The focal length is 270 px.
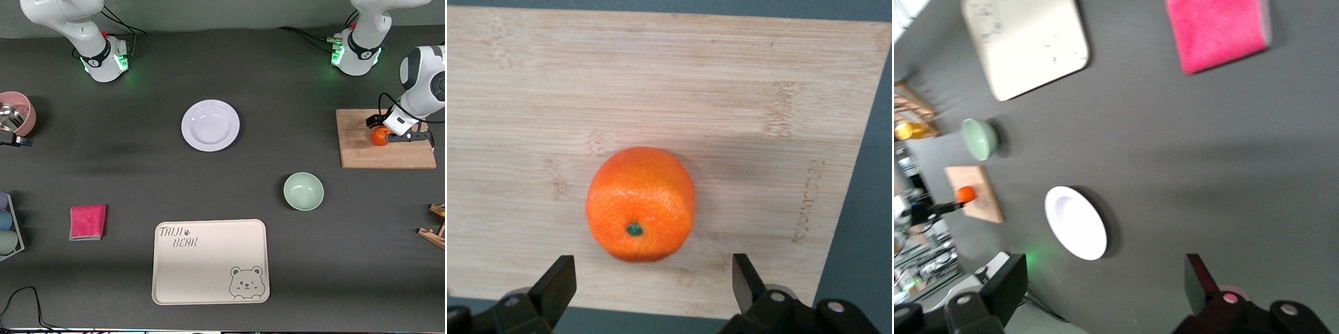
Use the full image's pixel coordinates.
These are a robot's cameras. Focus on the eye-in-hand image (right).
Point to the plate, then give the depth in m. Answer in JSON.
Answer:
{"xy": [1075, 222], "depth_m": 0.752}

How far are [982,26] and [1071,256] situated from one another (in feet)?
2.299

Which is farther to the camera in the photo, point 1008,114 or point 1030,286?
point 1030,286

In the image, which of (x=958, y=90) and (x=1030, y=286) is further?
(x=1030, y=286)

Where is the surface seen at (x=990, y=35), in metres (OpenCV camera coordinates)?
(-0.334, -0.342, 0.691)

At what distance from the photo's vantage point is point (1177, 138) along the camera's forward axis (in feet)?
1.581

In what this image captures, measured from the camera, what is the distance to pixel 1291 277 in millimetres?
447

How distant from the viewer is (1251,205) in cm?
44.4

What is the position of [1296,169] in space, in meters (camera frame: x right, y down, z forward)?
(0.257, 0.002, 0.386)

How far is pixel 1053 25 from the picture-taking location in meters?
0.556

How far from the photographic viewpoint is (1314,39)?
1.068ft

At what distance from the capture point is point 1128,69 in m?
0.491

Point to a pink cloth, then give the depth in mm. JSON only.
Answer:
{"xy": [1217, 32], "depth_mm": 364}

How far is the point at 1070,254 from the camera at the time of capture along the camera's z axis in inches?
33.47

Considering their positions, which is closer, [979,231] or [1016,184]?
[1016,184]

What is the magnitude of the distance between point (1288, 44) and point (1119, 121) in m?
0.304

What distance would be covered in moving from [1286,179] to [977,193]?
3.570 feet

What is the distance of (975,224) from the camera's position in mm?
1276

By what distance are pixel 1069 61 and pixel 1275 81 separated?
0.390 metres
